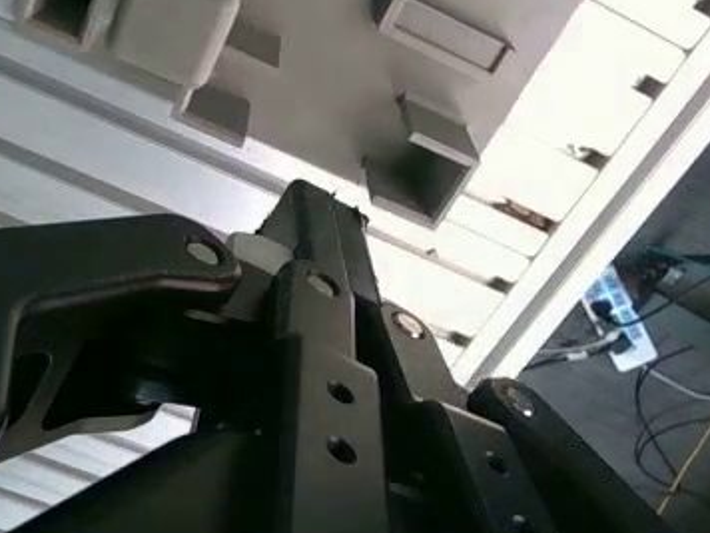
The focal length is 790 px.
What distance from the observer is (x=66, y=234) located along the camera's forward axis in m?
0.100

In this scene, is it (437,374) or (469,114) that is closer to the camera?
(437,374)

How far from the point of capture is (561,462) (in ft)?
0.376

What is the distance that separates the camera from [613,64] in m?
0.367

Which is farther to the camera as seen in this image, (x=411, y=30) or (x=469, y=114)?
(x=469, y=114)

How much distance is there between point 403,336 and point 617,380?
151.9cm

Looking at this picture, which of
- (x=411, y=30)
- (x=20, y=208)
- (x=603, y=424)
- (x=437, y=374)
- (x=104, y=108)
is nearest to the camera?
(x=437, y=374)

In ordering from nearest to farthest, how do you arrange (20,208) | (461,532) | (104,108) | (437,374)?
(461,532) → (437,374) → (104,108) → (20,208)

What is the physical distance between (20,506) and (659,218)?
1.161 metres

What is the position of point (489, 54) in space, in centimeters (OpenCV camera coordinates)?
(5.6, -8.9, 34.3)

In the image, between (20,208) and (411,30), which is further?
(20,208)

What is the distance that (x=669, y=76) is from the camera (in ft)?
1.214

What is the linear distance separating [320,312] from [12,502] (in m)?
0.456

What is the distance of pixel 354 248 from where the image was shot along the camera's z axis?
151 mm

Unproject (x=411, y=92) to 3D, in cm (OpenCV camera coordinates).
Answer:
(2.5, -7.7, 35.9)

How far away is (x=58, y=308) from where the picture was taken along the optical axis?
3.53 inches

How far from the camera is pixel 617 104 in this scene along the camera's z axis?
0.377m

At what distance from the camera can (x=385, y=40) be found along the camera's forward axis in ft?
1.133

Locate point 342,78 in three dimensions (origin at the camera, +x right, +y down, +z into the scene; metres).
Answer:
(-0.006, -0.083, 0.353)

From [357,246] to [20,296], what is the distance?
78 mm

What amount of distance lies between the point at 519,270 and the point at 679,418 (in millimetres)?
1316

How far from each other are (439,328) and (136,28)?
0.916ft

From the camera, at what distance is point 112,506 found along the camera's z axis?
73 millimetres
